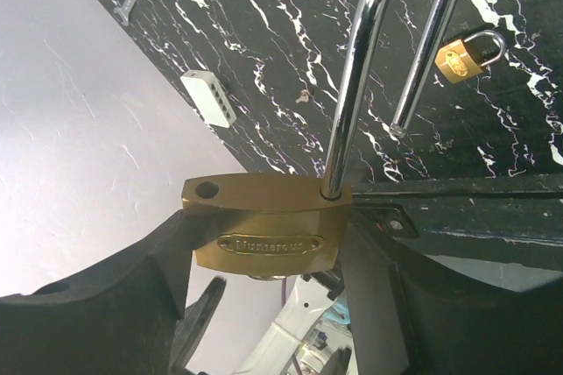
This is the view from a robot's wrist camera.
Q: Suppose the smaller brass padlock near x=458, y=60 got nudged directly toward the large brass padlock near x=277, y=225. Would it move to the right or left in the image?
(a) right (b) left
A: b
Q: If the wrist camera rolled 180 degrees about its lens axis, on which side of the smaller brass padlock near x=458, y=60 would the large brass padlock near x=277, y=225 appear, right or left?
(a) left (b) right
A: b
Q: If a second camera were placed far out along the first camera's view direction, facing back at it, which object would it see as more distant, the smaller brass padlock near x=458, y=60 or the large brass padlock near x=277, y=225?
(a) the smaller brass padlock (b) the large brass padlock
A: b
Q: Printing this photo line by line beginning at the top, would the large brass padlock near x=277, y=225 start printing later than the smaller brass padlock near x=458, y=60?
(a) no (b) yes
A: b
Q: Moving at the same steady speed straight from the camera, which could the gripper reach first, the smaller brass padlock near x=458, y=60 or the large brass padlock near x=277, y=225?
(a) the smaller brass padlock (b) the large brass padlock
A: b
